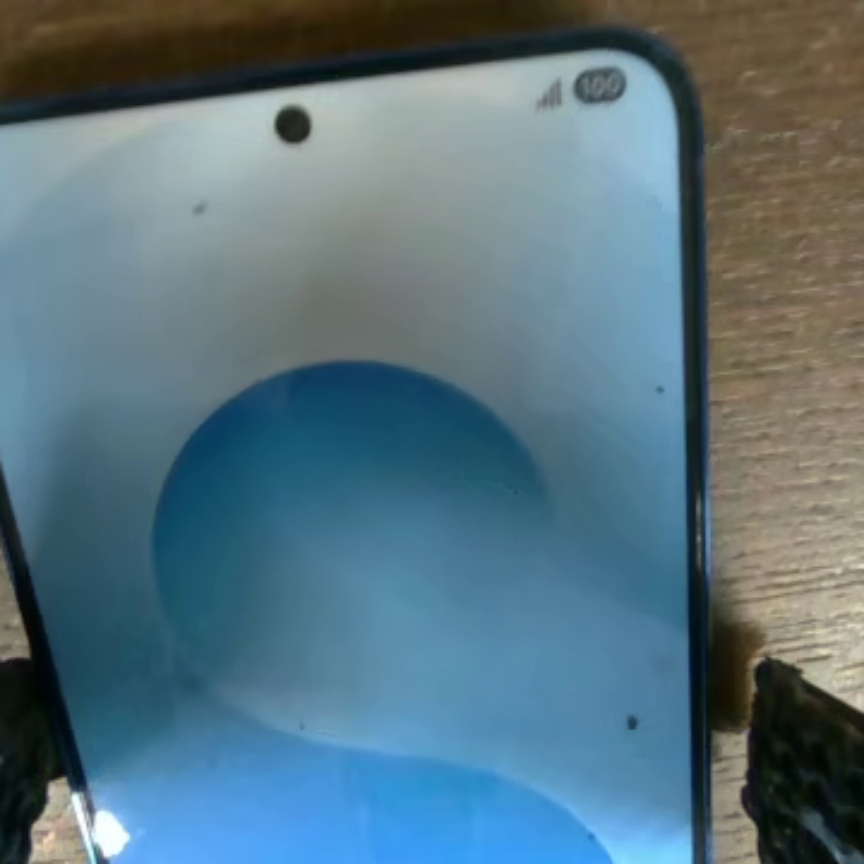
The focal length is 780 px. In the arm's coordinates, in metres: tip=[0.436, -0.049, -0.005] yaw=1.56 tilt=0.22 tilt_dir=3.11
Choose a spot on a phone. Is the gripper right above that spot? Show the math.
Phone: at (315, 279)
Going straight down, the gripper lands at: (408, 709)
Offset right in the picture ≈ -0.010 m
Offset up in the picture ≈ 0.052 m
Picture right, in the arm's axes = (cos(yaw), sin(yaw)) = (cos(1.56), sin(1.56)) = (0.011, 1.000)
Picture up, in the arm's axes = (-sin(yaw), cos(yaw)) = (-1.000, 0.011)
Move = offset right × picture right + offset up × picture up = -0.010 × (0.011, 1.000) + 0.052 × (-1.000, 0.011) = (-0.052, -0.009) m
Target = tip + move = (0.436, -0.049) + (-0.052, -0.009) = (0.384, -0.058) m
Distance to move = √((-0.052)² + (-0.009)²) = 0.053 m
Lined up (within 0.02 m)? 0.053 ≥ 0.02, so no
